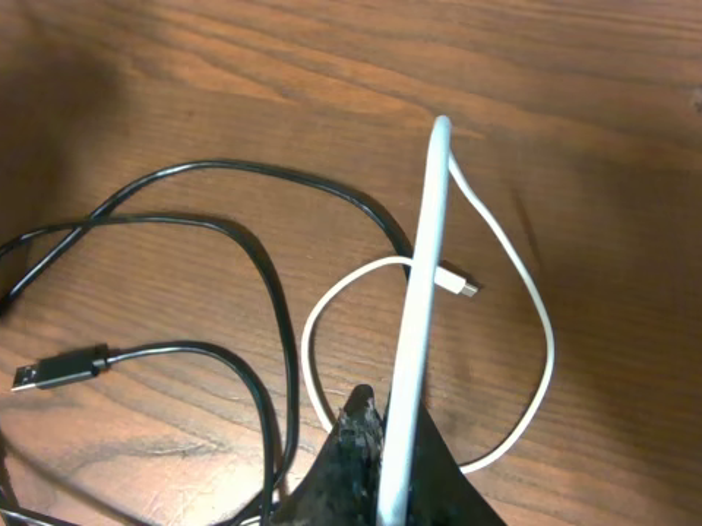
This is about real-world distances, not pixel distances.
The spot at x=512, y=225 and the spot at x=88, y=41 are 27.2 cm apart.
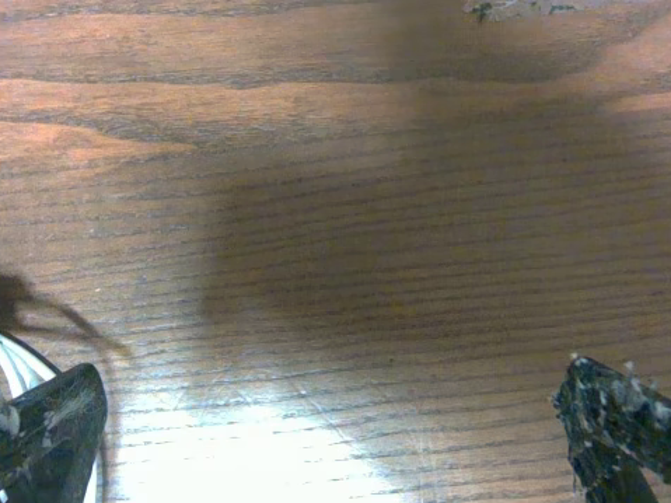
The spot at x=229, y=387 and the spot at x=593, y=153 are 14.3 cm apart.
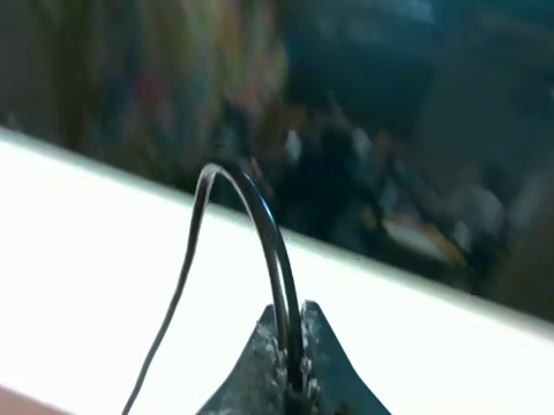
The spot at x=473, y=158 and the spot at x=449, y=246 are 27.2 cm apart.
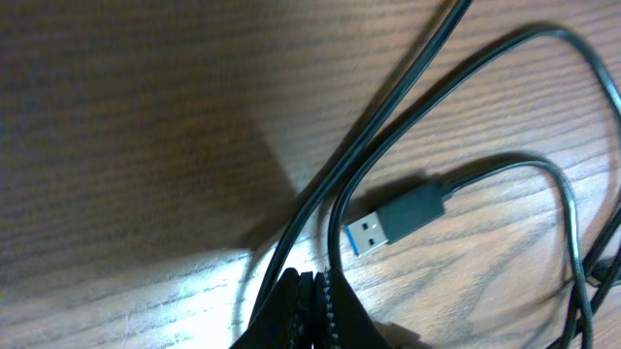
The spot at x=101, y=150 and the spot at x=258, y=259 are 5.8 cm apart.
